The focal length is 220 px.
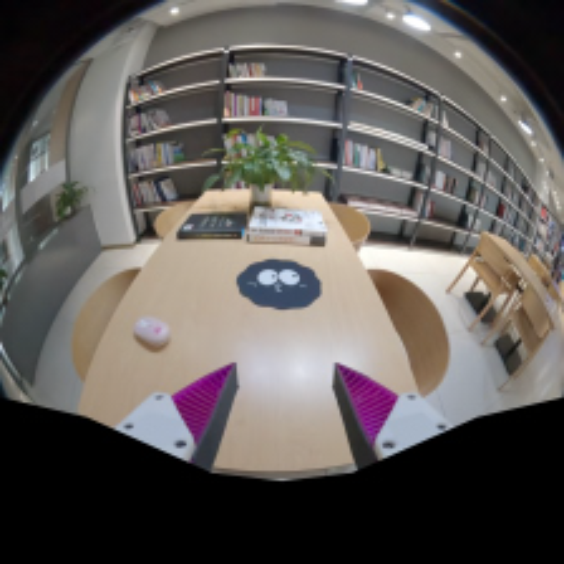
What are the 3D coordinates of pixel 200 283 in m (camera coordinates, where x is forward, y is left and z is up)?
(0.560, 0.219, -0.005)

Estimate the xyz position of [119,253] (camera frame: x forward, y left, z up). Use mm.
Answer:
(2092, 1959, 340)

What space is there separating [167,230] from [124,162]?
5.153ft

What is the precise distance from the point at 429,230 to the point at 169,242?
10.273ft

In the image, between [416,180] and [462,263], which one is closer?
[416,180]

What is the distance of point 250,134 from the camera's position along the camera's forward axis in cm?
172.8

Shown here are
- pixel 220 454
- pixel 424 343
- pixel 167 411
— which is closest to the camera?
pixel 167 411

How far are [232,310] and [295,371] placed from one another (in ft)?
0.661

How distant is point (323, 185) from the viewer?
225.7cm

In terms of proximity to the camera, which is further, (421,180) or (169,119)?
(421,180)

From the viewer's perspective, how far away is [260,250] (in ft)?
2.312

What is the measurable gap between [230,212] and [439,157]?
2.324m

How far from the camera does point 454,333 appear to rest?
1388mm

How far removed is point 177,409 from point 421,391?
564 mm

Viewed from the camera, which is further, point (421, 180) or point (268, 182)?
point (421, 180)

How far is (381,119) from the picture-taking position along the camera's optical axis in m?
1.673

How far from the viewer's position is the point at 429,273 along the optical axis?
2058 millimetres

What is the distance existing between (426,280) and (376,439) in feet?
7.796

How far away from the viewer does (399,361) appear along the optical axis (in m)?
0.403

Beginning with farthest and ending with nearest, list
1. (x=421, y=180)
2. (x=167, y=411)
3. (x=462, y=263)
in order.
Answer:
1. (x=462, y=263)
2. (x=421, y=180)
3. (x=167, y=411)

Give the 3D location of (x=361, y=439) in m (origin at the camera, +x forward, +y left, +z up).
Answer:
(0.075, -0.035, -0.071)

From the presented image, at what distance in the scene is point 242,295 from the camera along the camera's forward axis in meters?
0.535

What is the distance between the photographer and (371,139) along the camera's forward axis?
1839mm
